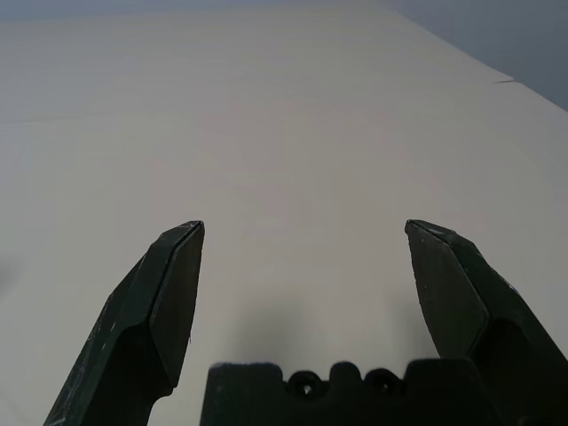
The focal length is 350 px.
less depth (the spot at pixel <128, 224> vs the spot at pixel <194, 246>): The spot at pixel <194, 246>
farther target (the spot at pixel <383, 287>, the spot at pixel <123, 188>): The spot at pixel <123, 188>
the spot at pixel <313, 195> distance from lens: 24.0 cm
camera-nearest of the spot at pixel <210, 242> and the spot at pixel <76, 76>: The spot at pixel <210, 242>
direct distance the spot at pixel <383, 287>–the spot at pixel <123, 188>: 19.6 cm
